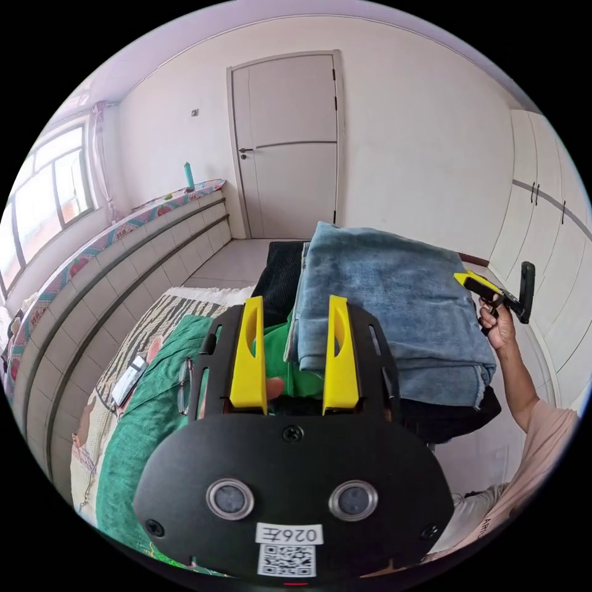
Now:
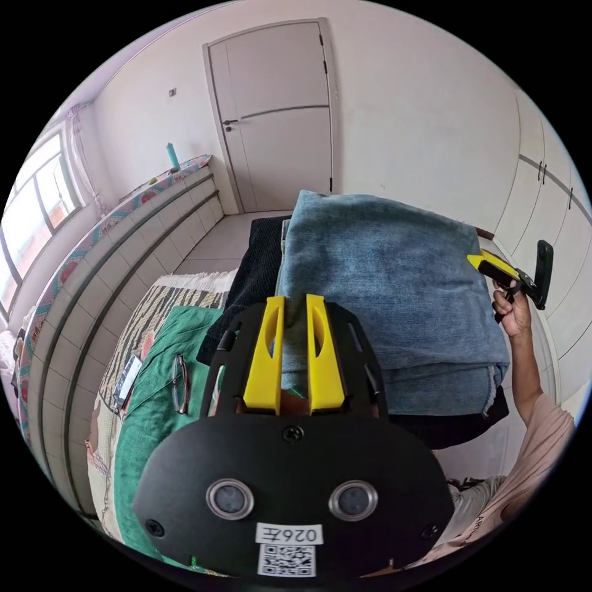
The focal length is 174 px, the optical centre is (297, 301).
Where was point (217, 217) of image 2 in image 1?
[225, 240]
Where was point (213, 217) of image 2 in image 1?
[221, 239]
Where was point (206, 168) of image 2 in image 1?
[220, 191]
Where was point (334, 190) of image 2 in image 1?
[338, 222]
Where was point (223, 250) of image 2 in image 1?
[229, 272]
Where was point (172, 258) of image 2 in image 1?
[179, 274]
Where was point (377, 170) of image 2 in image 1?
[377, 204]
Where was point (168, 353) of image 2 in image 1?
[177, 356]
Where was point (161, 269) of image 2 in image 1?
[167, 282]
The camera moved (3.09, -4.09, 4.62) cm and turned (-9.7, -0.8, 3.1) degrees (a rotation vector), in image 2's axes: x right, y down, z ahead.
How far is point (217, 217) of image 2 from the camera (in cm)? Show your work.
In image 1: (225, 240)
Lens distortion: too large to triangulate
Estimated depth ≈ 179.5 cm
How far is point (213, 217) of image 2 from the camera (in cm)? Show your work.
In image 1: (221, 239)
Lens distortion: too large to triangulate
Estimated depth ≈ 171.2 cm
